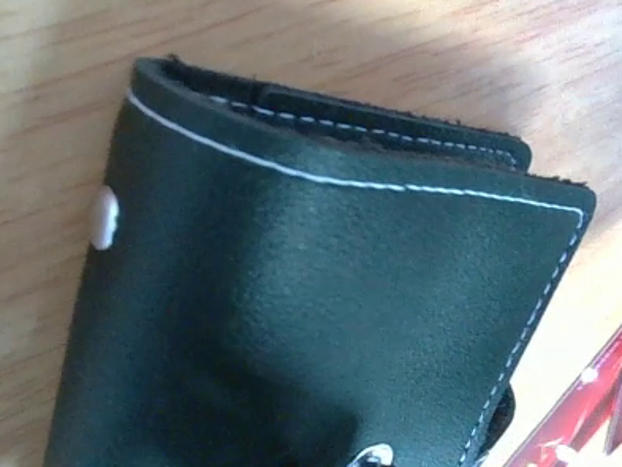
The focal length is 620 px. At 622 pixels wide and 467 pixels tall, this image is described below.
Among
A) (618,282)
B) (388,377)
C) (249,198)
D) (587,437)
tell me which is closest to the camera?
(249,198)

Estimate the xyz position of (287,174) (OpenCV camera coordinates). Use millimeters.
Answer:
(-2, -6, 64)

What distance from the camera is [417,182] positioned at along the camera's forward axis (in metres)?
0.07

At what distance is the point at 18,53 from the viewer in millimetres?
60

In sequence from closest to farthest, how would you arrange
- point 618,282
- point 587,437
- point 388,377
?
point 388,377 < point 618,282 < point 587,437

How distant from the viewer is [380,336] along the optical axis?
0.267ft

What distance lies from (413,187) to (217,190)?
2.3cm

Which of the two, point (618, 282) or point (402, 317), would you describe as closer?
point (402, 317)

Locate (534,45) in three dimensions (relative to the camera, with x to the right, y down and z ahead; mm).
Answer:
(36, -30, 101)

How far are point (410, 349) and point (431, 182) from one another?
26 millimetres

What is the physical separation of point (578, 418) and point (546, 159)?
4.96 inches

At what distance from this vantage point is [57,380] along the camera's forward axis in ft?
0.26

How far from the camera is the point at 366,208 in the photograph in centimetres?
7.0

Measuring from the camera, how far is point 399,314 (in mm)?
81

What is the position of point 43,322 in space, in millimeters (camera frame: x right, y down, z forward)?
(-32, 11, 74)

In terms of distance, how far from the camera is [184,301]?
0.218ft

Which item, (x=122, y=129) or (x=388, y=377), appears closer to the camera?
(x=122, y=129)

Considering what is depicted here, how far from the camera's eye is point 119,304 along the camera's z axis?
68 millimetres

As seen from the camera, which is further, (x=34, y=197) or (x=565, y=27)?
(x=565, y=27)

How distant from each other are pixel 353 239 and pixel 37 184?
34 mm

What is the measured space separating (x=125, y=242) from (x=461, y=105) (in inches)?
2.26

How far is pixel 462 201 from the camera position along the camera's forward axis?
7.7 cm
